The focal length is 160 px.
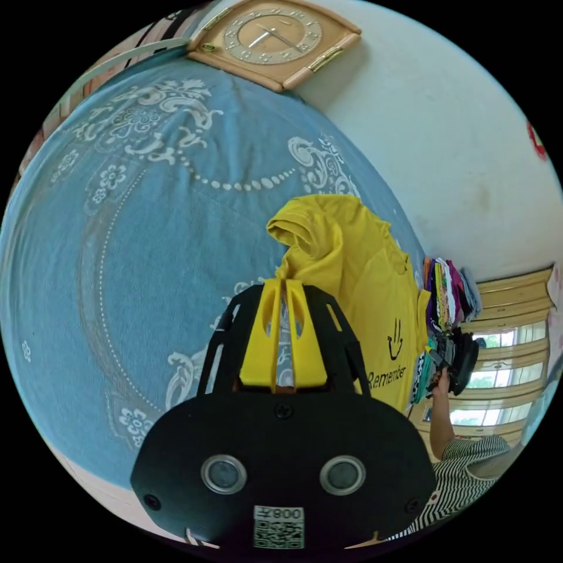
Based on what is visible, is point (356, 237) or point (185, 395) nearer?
point (185, 395)

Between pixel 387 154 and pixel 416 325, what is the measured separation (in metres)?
0.916

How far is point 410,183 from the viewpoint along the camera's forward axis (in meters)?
0.652

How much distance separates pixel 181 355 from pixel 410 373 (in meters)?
1.013

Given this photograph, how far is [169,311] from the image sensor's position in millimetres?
177

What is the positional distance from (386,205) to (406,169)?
0.286 meters

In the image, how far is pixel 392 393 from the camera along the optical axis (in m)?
0.504

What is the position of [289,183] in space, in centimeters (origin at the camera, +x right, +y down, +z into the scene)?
(1.3, -21.6, 31.3)

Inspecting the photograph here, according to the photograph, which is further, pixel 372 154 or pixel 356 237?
pixel 372 154

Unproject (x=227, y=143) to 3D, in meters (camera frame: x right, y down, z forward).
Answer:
(-0.108, -0.272, 0.237)

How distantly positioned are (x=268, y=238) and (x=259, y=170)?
14.4 cm

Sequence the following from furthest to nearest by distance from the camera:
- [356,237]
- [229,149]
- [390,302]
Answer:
[390,302]
[356,237]
[229,149]

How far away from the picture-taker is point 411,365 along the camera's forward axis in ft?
2.145

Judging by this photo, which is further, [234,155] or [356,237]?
[356,237]

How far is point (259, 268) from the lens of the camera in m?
0.256

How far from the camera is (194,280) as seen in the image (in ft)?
0.657

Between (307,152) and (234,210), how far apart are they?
1.016 feet

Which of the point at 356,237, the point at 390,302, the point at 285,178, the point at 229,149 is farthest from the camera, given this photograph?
the point at 390,302

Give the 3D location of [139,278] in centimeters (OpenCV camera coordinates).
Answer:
(-17.8, -0.8, 15.9)

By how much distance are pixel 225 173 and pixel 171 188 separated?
9.6cm

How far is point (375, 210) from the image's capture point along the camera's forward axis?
0.542 metres

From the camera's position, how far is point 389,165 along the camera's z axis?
0.613 m

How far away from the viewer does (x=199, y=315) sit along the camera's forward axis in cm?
19.9
